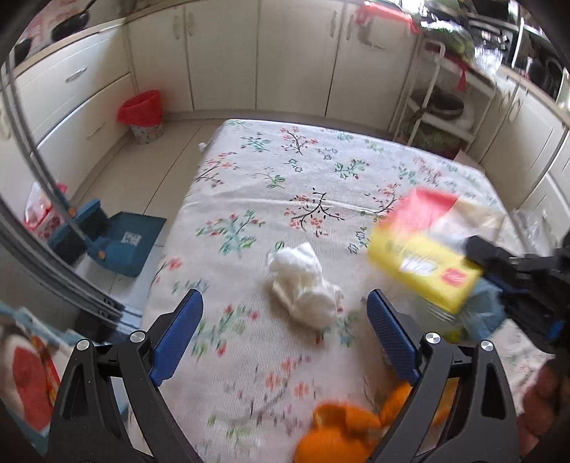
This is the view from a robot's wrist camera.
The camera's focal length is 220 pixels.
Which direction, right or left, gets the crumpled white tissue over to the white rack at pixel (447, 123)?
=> right
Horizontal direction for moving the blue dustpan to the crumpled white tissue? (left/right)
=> right
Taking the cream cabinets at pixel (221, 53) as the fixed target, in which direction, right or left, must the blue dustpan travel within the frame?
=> right
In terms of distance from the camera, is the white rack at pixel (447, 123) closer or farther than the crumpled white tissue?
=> farther
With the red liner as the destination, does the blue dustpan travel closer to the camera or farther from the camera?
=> farther
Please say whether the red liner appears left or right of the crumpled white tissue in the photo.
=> left
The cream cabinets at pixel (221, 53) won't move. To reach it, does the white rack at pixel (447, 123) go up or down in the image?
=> up
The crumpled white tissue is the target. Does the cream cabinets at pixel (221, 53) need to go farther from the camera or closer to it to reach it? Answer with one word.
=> closer
